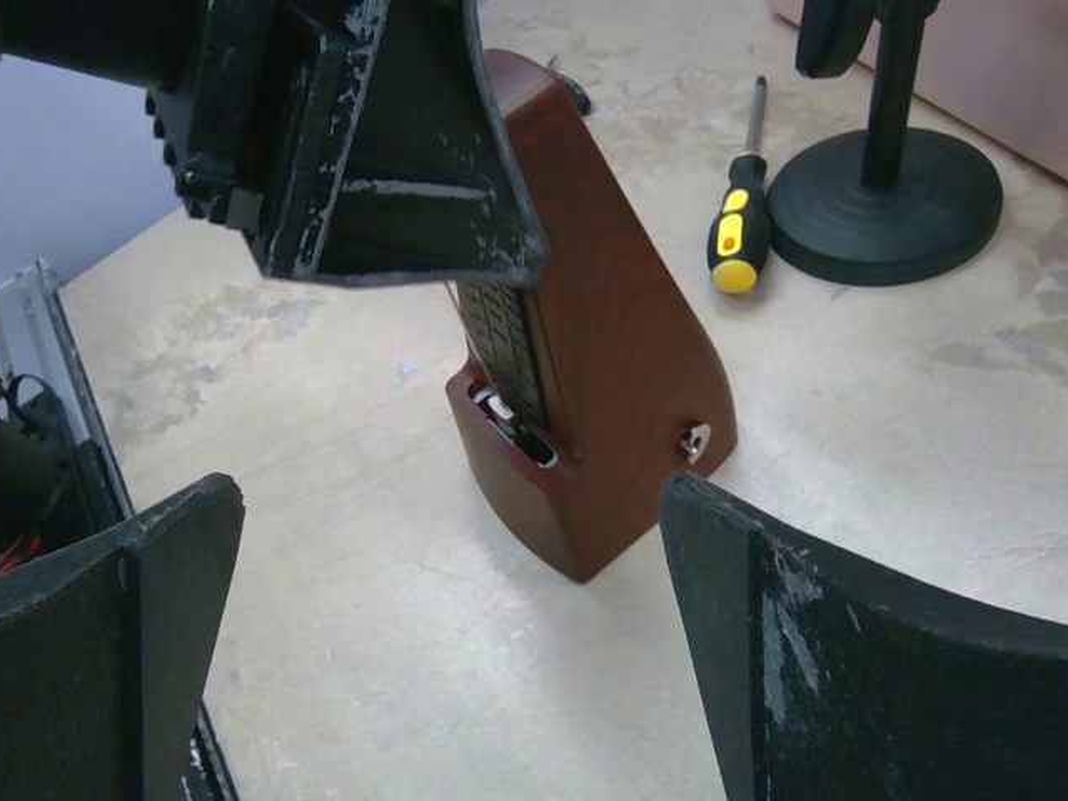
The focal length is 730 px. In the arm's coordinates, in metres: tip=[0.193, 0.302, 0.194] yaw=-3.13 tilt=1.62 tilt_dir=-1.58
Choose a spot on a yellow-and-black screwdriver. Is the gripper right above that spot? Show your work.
Yellow-and-black screwdriver: pixel (736, 246)
Where the gripper would land: (607, 744)
Offset right in the picture ≈ 0.102 m
Offset up in the picture ≈ 0.214 m
Picture right, in the arm's axes = (cos(yaw), sin(yaw)) = (cos(-3.13), sin(-3.13)) = (-1.000, -0.012)
Picture up, in the arm's axes = (-sin(yaw), cos(yaw)) = (0.012, -1.000)
Move = offset right · picture right + offset up · picture up = 0.102 · (-1.000, -0.012) + 0.214 · (0.012, -1.000) = (-0.099, -0.215) m
Target = tip + move = (0.193, 0.302) + (-0.099, -0.215) = (0.094, 0.087) m
Distance to move = √((-0.099)² + (-0.215)²) = 0.237 m
Lined up (within 0.02 m)? 0.237 ≥ 0.02, so no
